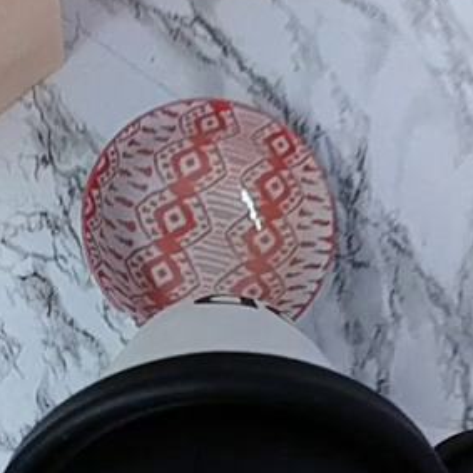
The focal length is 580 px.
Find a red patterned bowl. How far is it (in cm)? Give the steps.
Pixel: (209, 201)
Edges: (85, 213), (332, 205)
Apparent size = √((332 − 85)² + (213 − 205)²) = 247 px
Physical size ≈ 11.6 cm
Distance from the camera = focal length × physical size ÷ apparent size = 580 × 11.6 ÷ 247 = 27.2 cm
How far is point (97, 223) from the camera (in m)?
0.258
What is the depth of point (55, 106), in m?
0.296
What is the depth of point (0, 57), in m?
0.226
